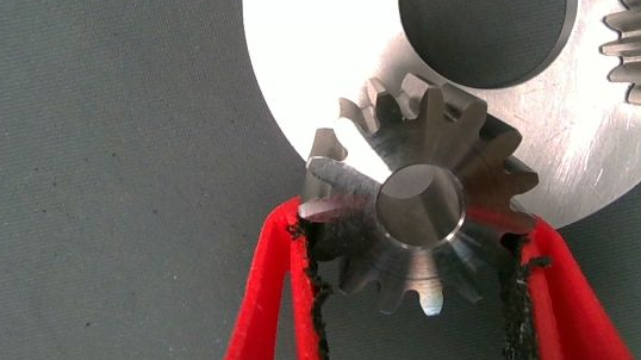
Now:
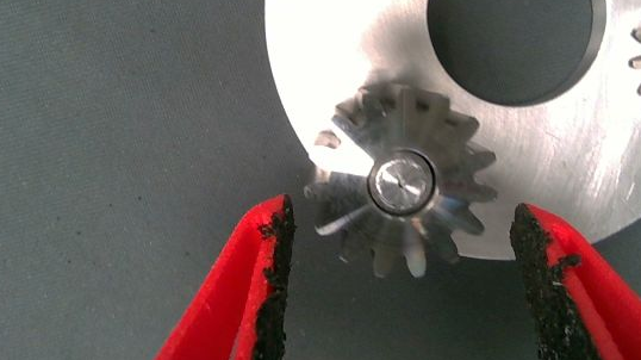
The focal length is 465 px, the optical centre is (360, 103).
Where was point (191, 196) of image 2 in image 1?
[161, 156]
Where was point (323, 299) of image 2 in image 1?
hidden
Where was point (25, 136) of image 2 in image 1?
[9, 89]
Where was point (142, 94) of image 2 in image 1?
[121, 56]
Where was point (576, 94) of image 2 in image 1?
[545, 79]
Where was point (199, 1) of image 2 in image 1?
out of view
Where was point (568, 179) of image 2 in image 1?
[536, 163]
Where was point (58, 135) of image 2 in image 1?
[40, 90]
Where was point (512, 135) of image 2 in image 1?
hidden
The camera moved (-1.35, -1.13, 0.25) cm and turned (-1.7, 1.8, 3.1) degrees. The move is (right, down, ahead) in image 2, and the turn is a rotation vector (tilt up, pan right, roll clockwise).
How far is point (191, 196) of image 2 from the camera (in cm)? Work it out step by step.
Same point in image 1: (161, 156)
Lens distortion: small
With the camera's turn undone = (161, 156) rotated by (1.7, -1.8, -3.1) degrees = (147, 154)
Disparity in x = 147 - 191 = -44 px
Pixels from centre = 147 - 360 = -213 px
Depth = (focal length * move right - pixels from centre * move ahead) / disparity = (465 * (-1.35) - (-213) * 0.25) / (-44) = (-627.75 - (-53.25)) / (-44) = -574.5 / (-44) = 13.1 cm
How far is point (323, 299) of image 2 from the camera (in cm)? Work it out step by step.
Same point in image 1: hidden, so can't triangulate
Estimated depth ~ 13.5 cm
